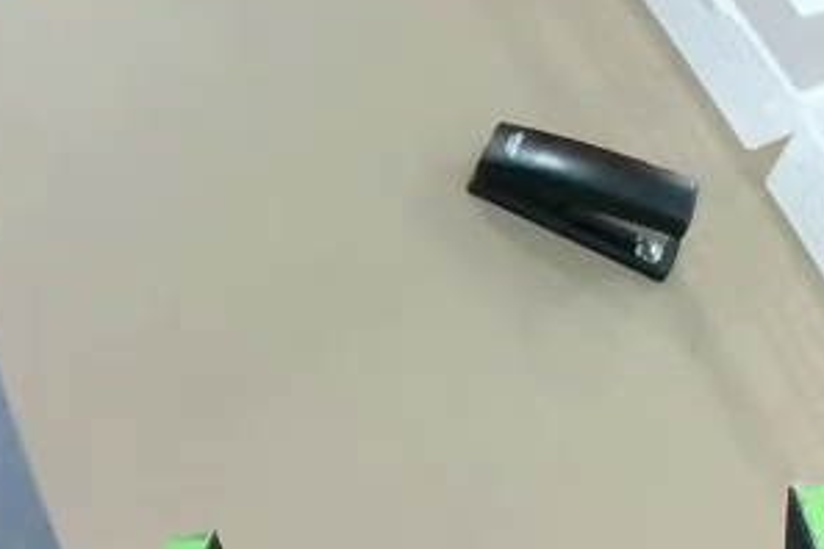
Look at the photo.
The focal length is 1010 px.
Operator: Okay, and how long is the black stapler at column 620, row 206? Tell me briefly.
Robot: Taking its longest dimension, the black stapler at column 620, row 206 measures about 11.2 centimetres.
